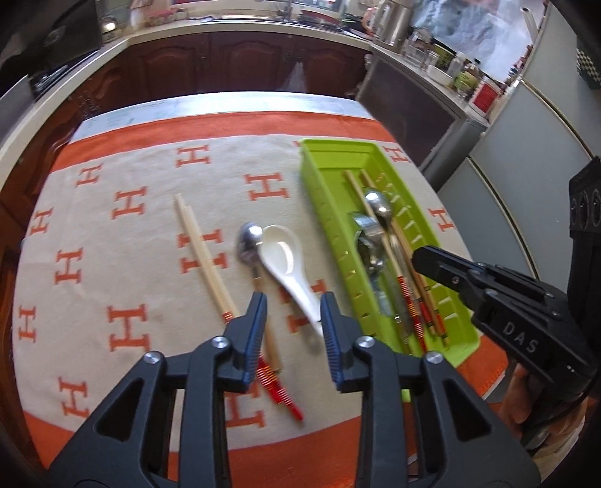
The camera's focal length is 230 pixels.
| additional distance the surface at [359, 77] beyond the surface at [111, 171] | 697 mm |
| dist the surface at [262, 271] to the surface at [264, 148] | 189 mm |
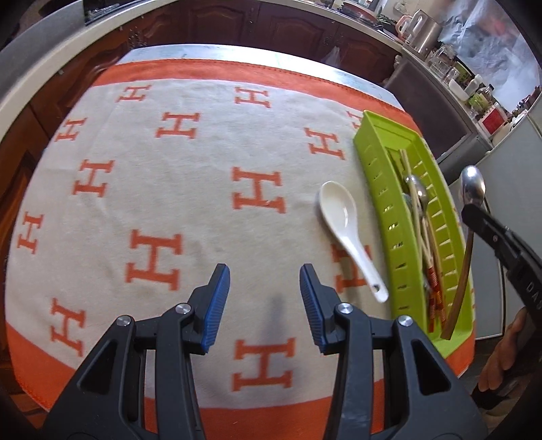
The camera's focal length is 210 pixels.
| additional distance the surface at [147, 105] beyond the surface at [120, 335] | 156 mm |
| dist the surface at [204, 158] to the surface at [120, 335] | 171 mm |
